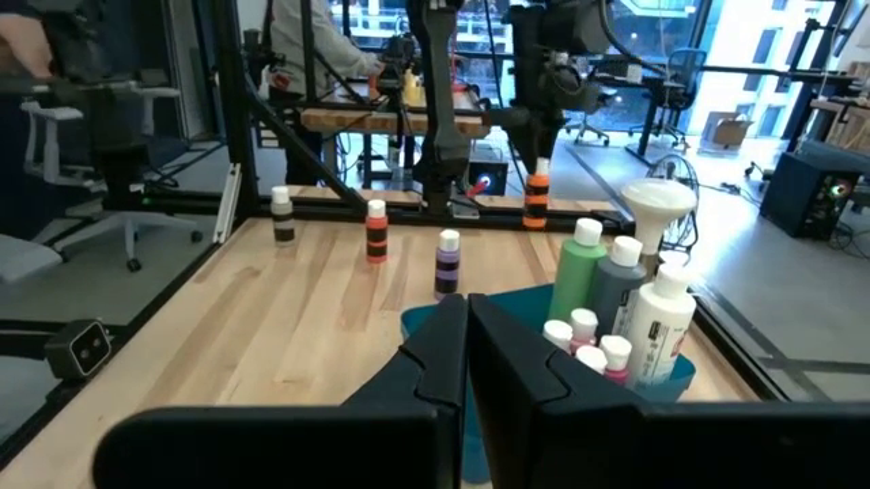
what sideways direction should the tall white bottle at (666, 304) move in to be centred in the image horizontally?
left

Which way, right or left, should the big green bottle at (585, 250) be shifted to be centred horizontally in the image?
left

